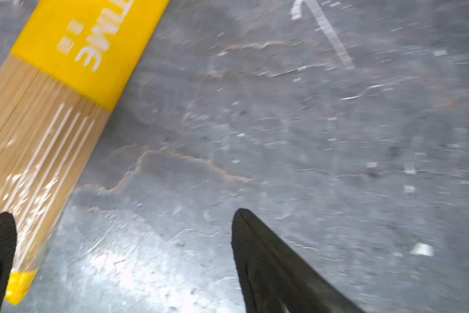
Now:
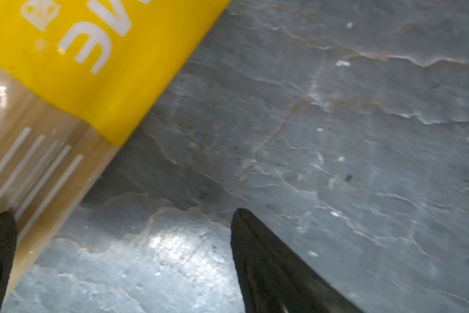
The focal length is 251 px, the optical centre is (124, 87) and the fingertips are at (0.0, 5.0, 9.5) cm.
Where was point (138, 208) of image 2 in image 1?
[130, 154]
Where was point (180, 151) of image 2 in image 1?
[148, 115]
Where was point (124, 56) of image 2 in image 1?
[107, 61]
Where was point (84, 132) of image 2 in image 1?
[93, 106]
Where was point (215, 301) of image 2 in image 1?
[187, 206]
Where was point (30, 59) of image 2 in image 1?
[61, 69]
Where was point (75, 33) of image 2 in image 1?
[82, 52]
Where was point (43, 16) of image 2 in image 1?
[66, 48]
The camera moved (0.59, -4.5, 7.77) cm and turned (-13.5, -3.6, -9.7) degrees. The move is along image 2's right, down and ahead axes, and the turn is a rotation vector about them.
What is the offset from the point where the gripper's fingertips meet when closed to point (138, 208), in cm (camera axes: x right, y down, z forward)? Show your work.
Match in image 1: (130, 154)
Lens distortion: small
Corrected for the turn = (130, 154) rotated by (13.5, 3.6, 9.7) degrees = (139, 95)
Disparity in y = 95 − 208 = -113 px
Pixels from centre = 95 − 87 = 8 px
Depth = (focal length × move down − pixels from centre × move ahead) / disparity = (251 × (-4.5) − 8 × 7.77) / (-113) = (-1129.5 − 62.16) / (-113) = -1191.66 / (-113) = 10.5 cm
Right of the camera ≈ 0.6 cm
Down from the camera ≈ 4.7 cm
From the fingertips = (right, down, depth) − fingertips = (0.6, 4.7, 10.5) − (0.0, 5.0, 9.5) = (0.6, -0.3, 1.0) cm
Between the fingers? maybe
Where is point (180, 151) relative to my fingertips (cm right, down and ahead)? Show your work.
Match in image 1: (148, 115)
Lens distortion: small
Corrected for the turn = (148, 115) rotated by (13.5, 3.6, 9.7) degrees = (164, 61)
Disparity in y = 61 − 151 = -90 px
Pixels from centre = 61 − 87 = -26 px
Depth = (focal length × move down − pixels from centre × move ahead) / disparity = (251 × (-4.5) − (-26) × 7.77) / (-90) = (-1129.5 − (-202.02)) / (-90) = -927.48 / (-90) = 10.3 cm
Right of the camera ≈ 2.3 cm
Down from the camera ≈ 2.4 cm
From the fingertips = (right, down, depth) − fingertips = (2.3, 2.4, 10.3) − (0.0, 5.0, 9.5) = (2.3, -2.6, 0.8) cm
Between the fingers? no
